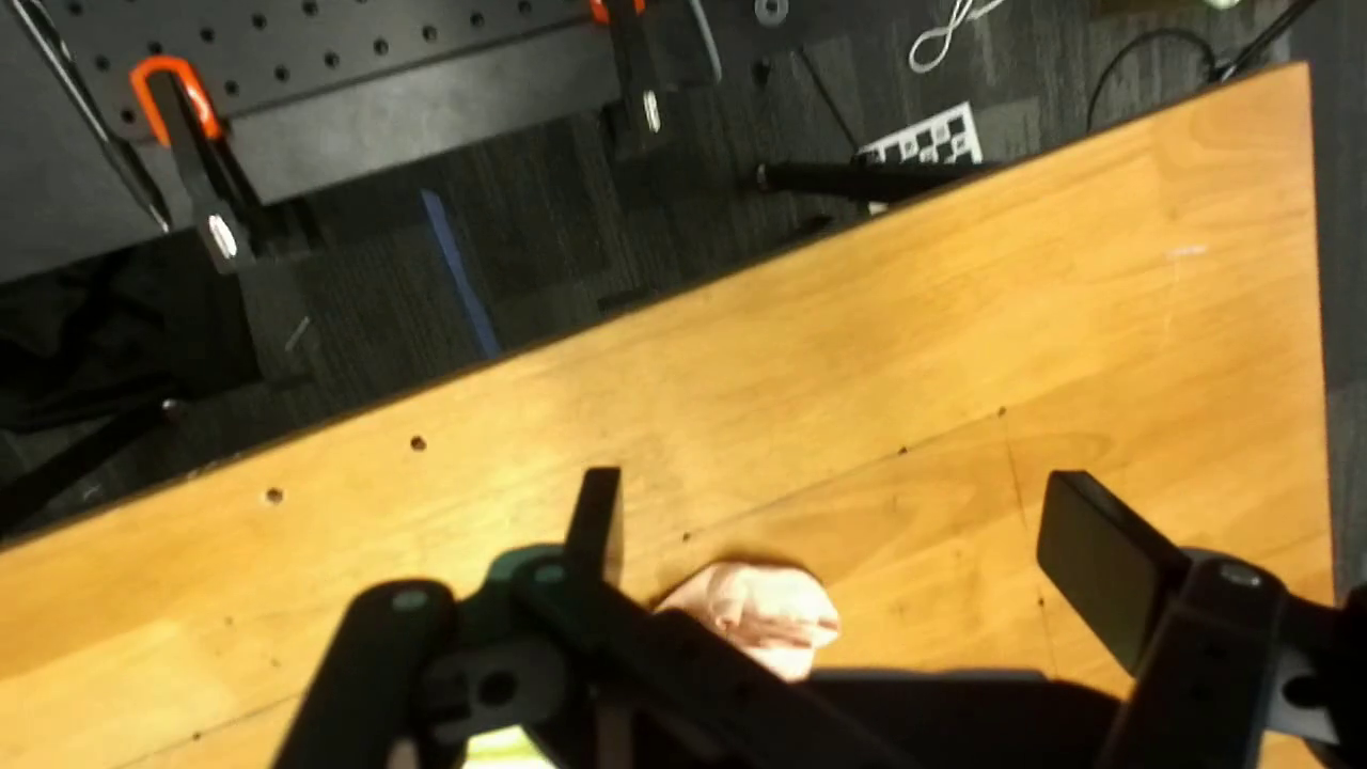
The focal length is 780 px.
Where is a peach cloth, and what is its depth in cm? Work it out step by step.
Location: (761, 605)
Edges: (697, 572), (828, 643)
Size in pixels = √((828 − 697)² + (643 − 572)²) = 149 px
Real size ≈ 9.3 cm
Depth = focal length × real size / size in pixels = 780 × 9.3 / 149 = 48.7 cm
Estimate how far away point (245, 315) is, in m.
1.30
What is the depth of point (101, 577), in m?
0.42
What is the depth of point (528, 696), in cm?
11.4
